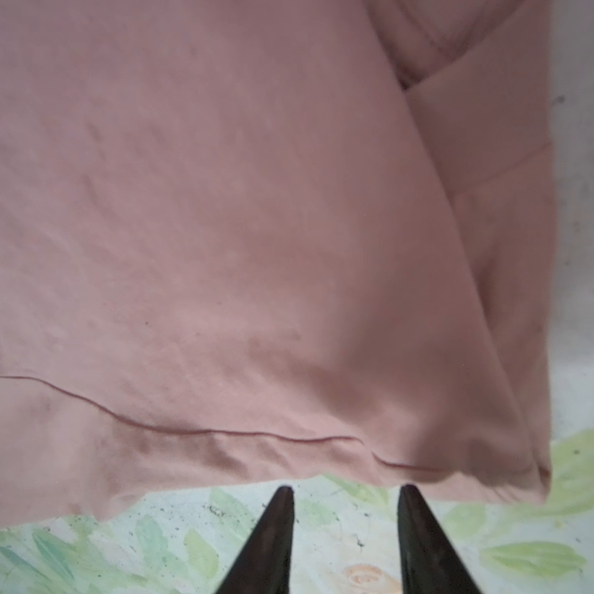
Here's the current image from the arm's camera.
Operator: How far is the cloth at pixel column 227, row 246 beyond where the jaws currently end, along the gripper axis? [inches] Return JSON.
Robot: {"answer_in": 1.3}
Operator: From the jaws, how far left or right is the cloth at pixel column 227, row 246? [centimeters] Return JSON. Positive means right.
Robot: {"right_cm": -3.3}
